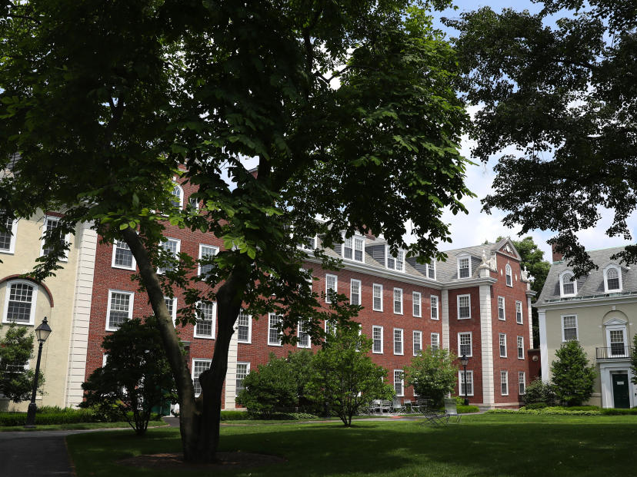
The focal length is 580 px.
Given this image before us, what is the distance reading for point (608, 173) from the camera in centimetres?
1506

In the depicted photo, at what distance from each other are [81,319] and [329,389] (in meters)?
12.9

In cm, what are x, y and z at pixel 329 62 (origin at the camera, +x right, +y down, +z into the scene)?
(30, -468, 1536)

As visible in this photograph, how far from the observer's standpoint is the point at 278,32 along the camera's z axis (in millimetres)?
11275

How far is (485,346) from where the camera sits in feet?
155

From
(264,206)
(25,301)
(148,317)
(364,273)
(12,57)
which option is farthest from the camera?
(364,273)

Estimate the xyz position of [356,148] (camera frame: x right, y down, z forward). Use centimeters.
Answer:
(79, -187, 1202)

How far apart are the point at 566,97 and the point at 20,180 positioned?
14072 mm

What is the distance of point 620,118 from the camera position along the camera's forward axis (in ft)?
48.4

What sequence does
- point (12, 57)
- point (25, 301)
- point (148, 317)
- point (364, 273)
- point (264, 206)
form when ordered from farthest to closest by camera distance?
point (364, 273) → point (25, 301) → point (148, 317) → point (12, 57) → point (264, 206)

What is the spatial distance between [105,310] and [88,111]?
19.1m

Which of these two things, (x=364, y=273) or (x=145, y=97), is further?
(x=364, y=273)

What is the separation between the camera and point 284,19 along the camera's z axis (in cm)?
1228

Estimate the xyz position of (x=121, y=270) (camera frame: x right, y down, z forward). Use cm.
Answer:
(-997, 164, 2958)

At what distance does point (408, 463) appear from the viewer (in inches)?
467

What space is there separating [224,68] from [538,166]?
30.0 ft

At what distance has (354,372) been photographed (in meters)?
22.6

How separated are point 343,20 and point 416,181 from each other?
337 centimetres

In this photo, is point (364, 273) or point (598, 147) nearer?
point (598, 147)

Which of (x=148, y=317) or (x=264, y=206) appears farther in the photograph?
(x=148, y=317)

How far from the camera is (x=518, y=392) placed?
50331 millimetres

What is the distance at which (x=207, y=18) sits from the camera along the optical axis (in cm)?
1087

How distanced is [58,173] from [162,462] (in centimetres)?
704
